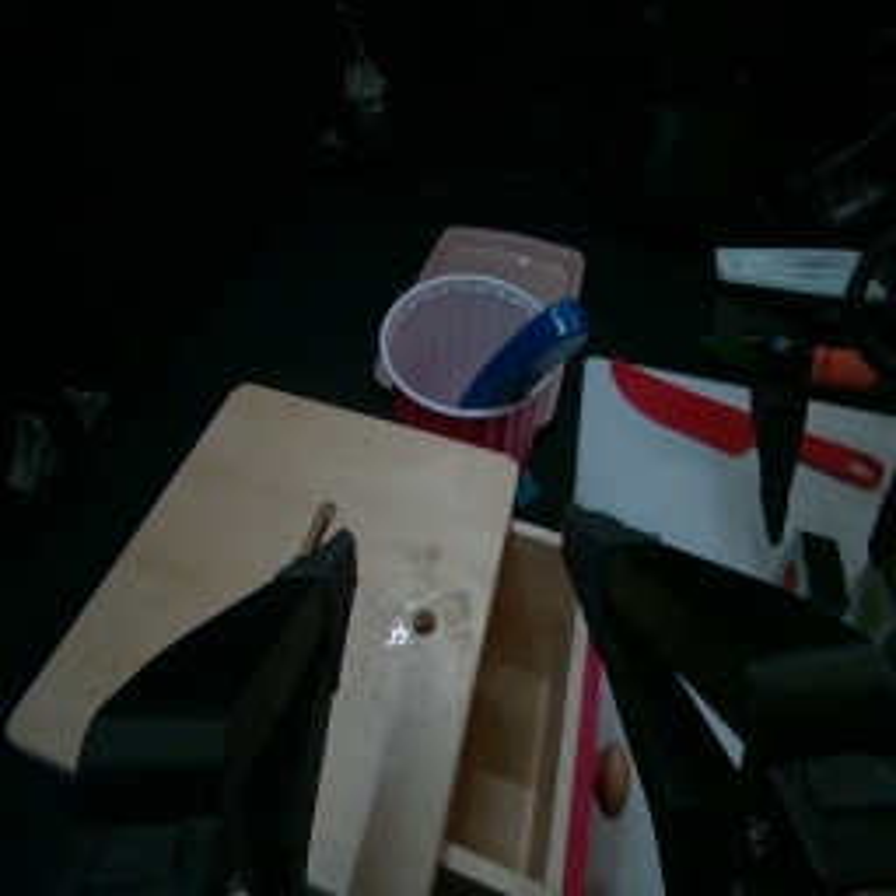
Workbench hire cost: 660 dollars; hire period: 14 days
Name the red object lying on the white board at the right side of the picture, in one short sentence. It is a red knife.
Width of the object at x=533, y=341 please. around 0.019 metres
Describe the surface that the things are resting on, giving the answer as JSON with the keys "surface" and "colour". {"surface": "flat tabletop", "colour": "black or very dark"}
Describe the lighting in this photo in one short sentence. The photo is dimly lit, with the background almost completely black.
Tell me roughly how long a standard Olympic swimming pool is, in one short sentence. A standard Olympic swimming pool is 50 metres long.
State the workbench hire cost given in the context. 660 dollars
